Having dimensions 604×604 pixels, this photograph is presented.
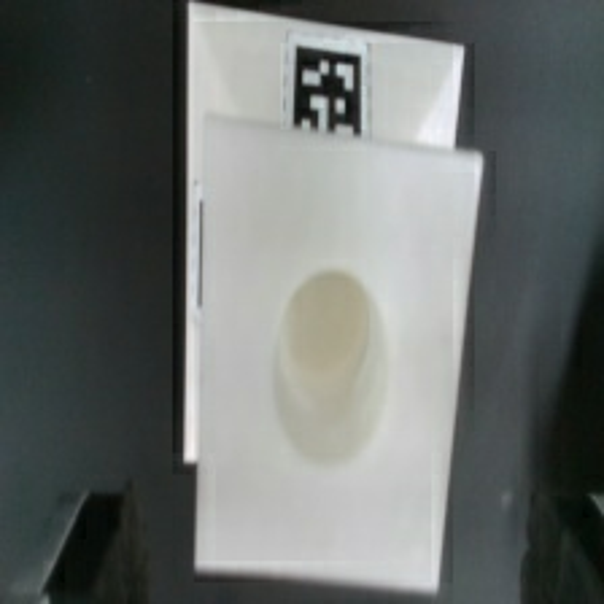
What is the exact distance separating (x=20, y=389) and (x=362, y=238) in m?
0.138

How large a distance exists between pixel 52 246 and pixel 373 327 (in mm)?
116

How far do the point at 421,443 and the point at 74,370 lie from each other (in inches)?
4.97

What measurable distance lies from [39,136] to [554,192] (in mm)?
179

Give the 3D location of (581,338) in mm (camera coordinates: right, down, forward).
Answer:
(104, 9, 162)

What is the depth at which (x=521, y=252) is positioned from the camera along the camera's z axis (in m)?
0.156

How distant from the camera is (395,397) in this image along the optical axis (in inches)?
3.59

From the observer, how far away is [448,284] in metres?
0.088

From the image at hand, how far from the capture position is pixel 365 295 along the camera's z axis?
0.090 m

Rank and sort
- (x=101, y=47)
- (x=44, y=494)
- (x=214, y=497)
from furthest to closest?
1. (x=44, y=494)
2. (x=101, y=47)
3. (x=214, y=497)

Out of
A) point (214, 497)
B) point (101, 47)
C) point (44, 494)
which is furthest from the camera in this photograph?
point (44, 494)

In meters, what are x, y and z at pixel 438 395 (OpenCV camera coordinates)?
(0.028, 0.012, 0.091)

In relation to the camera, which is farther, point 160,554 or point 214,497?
point 160,554

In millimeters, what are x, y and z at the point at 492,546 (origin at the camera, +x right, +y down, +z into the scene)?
(75, 57, 173)

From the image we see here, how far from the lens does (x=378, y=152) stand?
0.084m

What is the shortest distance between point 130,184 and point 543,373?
0.156 m

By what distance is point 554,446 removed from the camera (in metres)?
0.168

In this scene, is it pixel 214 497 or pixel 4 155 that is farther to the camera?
pixel 4 155

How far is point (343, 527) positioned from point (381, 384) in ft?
0.064

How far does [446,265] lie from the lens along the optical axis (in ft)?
0.286

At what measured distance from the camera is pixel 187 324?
0.155 meters

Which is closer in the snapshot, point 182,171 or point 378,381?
point 378,381

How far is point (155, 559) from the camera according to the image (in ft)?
0.552
